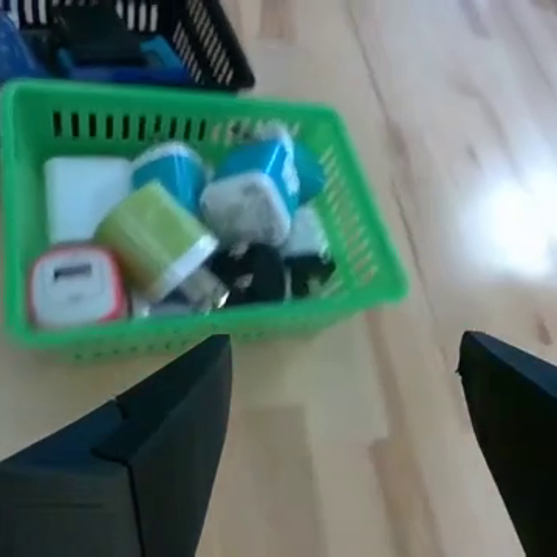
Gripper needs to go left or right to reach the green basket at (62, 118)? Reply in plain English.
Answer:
My answer: left.
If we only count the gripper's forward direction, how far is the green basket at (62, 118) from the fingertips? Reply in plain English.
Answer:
Estimated 126 mm.
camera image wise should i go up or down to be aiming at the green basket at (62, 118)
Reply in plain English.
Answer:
I'd say up.
